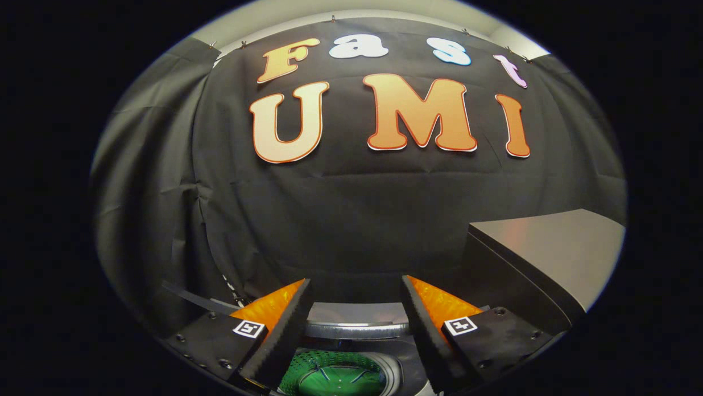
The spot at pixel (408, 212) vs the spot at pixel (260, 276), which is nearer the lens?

spot at pixel (408, 212)

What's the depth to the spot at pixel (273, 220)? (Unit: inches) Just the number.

26.0

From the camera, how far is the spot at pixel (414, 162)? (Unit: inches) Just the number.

22.1

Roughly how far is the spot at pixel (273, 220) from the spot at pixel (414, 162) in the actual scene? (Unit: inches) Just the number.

21.9

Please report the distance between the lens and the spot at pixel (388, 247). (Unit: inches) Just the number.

24.0

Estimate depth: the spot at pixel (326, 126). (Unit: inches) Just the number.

23.0

